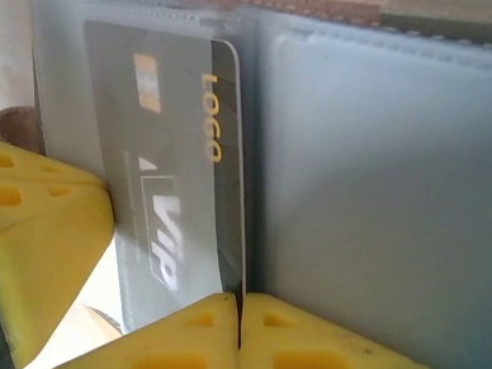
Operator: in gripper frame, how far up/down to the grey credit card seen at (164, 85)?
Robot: 0.039 m up.
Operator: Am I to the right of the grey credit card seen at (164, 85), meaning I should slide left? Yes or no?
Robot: yes
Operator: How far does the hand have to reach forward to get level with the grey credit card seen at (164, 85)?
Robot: 0.020 m.
